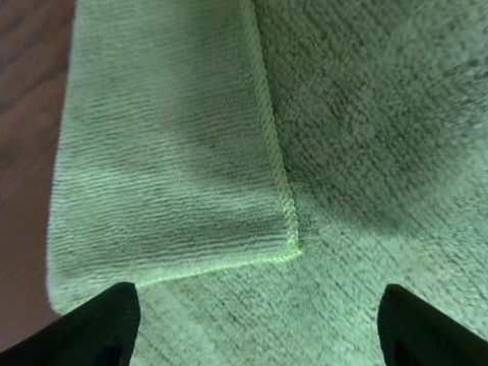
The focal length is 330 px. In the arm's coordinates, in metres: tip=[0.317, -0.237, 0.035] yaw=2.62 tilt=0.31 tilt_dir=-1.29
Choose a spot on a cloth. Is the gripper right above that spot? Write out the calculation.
Cloth: at (173, 206)
Where the gripper would land: (276, 243)
Gap right in the image ≈ -0.045 m
Gap up in the image ≈ 0.011 m
Image right, in the arm's axes = (cos(yaw), sin(yaw)) = (cos(2.62), sin(2.62)) = (-0.867, 0.498)
Image up, in the arm's axes = (-sin(yaw), cos(yaw)) = (-0.498, -0.867)
Move = gap right · image right + gap up · image up = -0.045 · (-0.867, 0.498) + 0.011 · (-0.498, -0.867) = (0.034, -0.032) m
Target = tip + move = (0.317, -0.237) + (0.034, -0.032) = (0.351, -0.269) m
Distance to move = √(0.034² + (-0.032)²) = 0.047 m
Lined up (within 0.02 m)? 0.047 ≥ 0.02, so no
